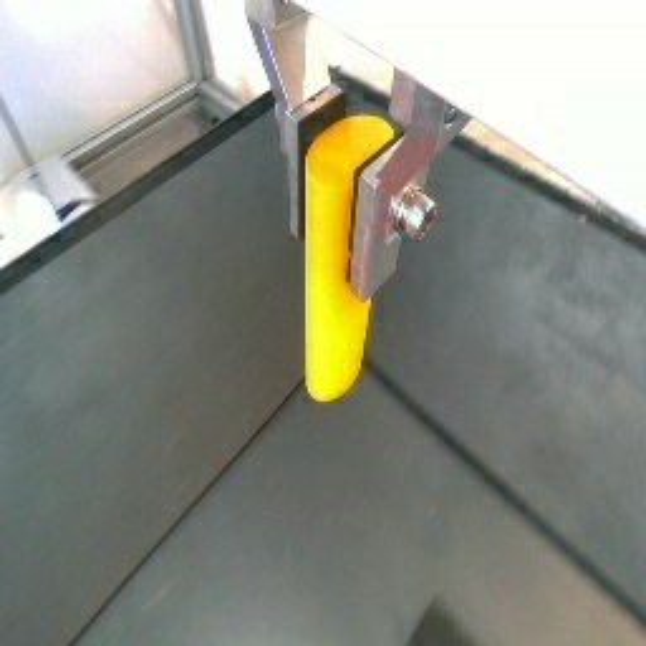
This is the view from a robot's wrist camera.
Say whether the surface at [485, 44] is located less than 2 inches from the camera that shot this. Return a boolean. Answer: false
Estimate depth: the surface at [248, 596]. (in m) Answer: 0.350 meters
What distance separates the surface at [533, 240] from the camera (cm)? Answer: 37.8 centimeters
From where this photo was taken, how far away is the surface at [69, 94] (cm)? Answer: 72.4 centimeters
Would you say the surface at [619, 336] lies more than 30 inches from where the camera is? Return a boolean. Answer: false
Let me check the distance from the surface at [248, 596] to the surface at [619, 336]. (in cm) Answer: 36.9 centimeters
